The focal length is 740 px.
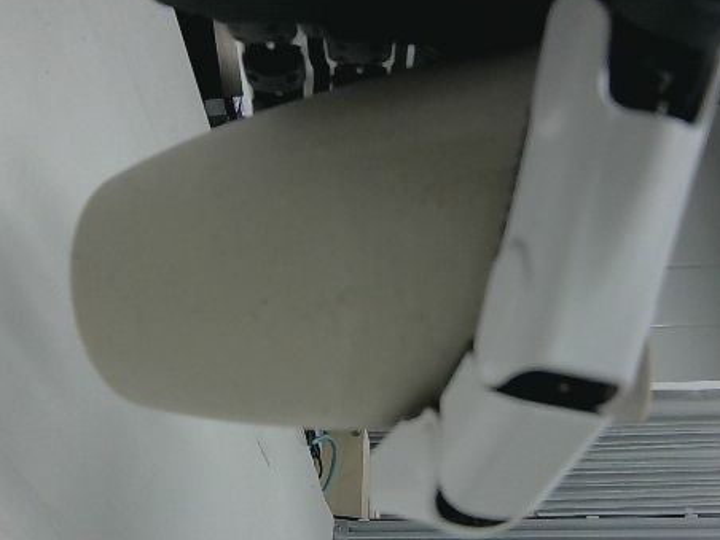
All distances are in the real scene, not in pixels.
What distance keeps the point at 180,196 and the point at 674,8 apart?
0.084 meters

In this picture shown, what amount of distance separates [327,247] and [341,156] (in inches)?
0.57

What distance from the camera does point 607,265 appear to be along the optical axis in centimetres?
8.5

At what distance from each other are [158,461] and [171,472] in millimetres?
27

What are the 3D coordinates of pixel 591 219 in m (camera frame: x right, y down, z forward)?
(0.026, -0.006, 0.083)

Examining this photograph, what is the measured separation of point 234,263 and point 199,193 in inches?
0.60

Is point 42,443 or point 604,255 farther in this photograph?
point 42,443

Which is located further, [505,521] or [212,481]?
[212,481]

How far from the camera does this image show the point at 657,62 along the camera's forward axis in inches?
3.01

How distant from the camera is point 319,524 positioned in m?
1.115

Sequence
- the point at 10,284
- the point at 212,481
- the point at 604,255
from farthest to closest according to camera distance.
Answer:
the point at 212,481, the point at 10,284, the point at 604,255

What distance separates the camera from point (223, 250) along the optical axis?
4.76 inches

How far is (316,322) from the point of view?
0.115m

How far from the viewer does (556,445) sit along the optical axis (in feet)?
0.315

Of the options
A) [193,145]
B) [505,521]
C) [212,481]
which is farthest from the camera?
[212,481]

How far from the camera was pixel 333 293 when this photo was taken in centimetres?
11.3

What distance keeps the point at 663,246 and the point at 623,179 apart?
1.1 cm

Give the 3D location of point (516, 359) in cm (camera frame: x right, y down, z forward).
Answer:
(1.9, 1.1, 9.0)

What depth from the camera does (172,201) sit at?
5.04 inches

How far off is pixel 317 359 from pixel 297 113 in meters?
0.042

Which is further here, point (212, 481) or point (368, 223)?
point (212, 481)

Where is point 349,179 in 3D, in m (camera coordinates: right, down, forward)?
(-0.002, -0.014, 0.112)

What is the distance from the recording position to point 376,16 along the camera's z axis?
0.340 ft
